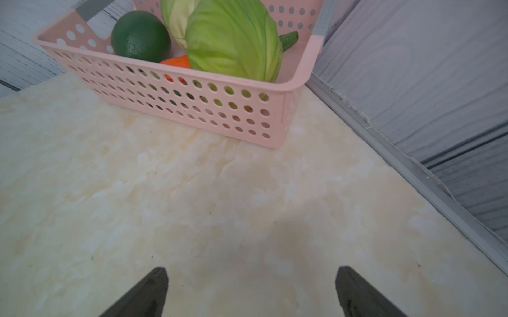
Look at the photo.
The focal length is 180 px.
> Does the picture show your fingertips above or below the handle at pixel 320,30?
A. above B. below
B.
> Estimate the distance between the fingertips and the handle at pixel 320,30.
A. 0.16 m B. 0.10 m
A.
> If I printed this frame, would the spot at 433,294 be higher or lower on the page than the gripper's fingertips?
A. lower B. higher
A.
